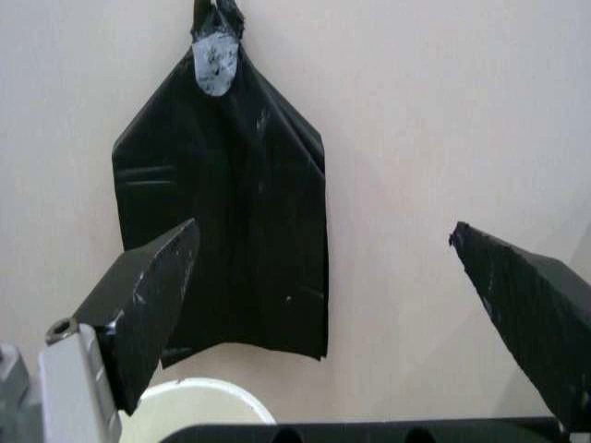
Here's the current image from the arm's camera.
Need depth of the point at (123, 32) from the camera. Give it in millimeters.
about 440 millimeters
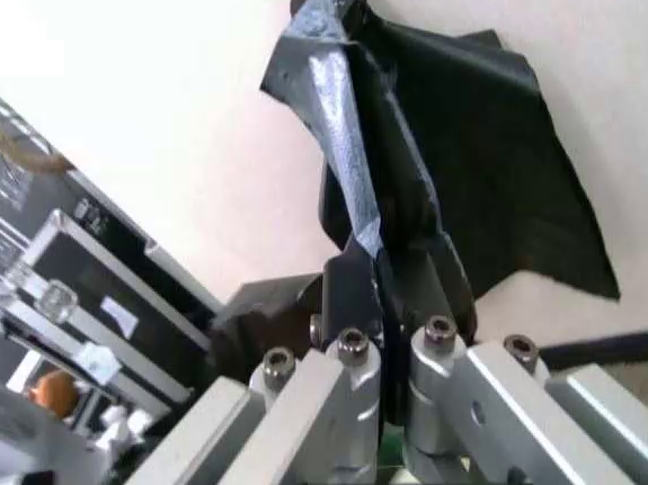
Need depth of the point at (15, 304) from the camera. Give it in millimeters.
about 962 millimeters
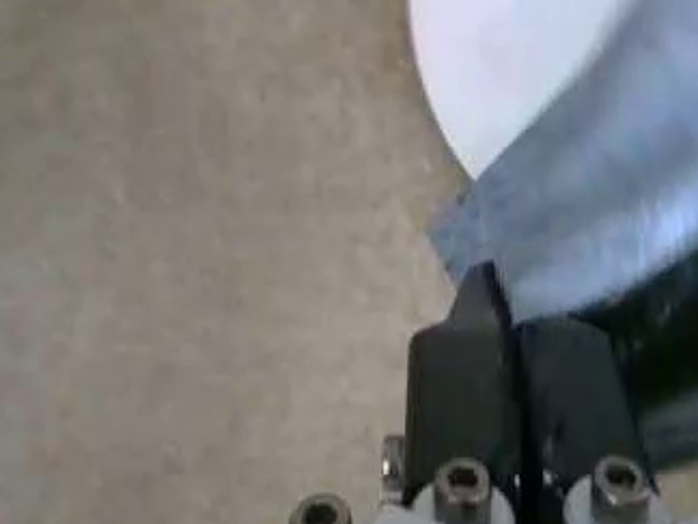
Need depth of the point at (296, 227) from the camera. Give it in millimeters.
about 379 millimeters
